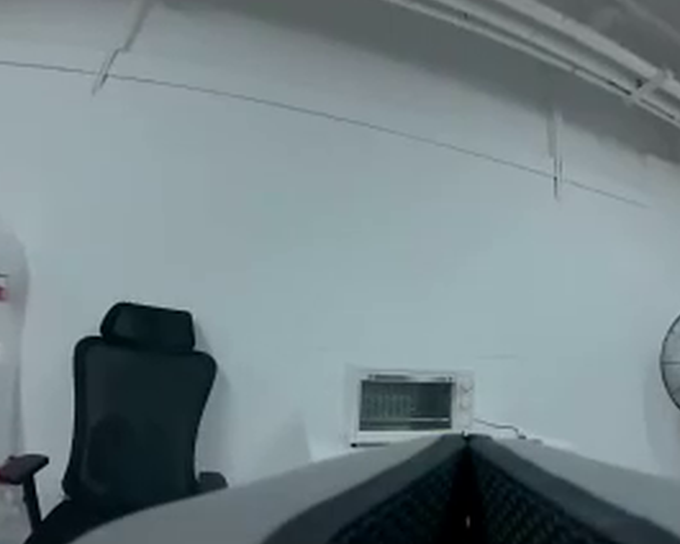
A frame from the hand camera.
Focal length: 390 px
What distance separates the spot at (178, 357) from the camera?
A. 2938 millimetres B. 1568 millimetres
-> B
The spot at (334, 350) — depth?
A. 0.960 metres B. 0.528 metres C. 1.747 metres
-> C
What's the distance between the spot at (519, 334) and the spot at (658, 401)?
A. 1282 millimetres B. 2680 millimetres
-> A
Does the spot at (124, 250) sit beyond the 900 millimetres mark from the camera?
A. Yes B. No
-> A
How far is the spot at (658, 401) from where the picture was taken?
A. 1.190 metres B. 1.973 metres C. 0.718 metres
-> B
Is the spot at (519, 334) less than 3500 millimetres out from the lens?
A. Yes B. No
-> A
